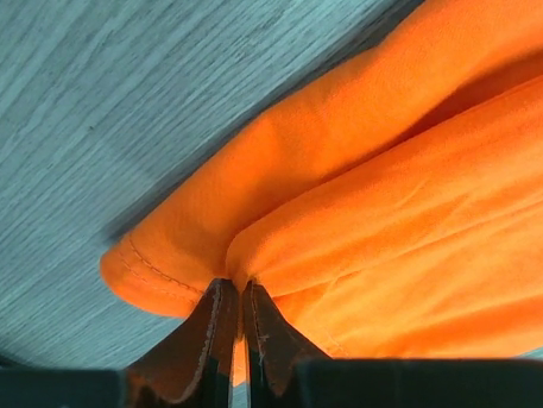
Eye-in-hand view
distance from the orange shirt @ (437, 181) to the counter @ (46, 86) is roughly 10.9cm
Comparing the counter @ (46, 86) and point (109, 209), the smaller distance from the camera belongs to the counter @ (46, 86).
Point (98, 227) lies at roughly 15.5cm from the camera.
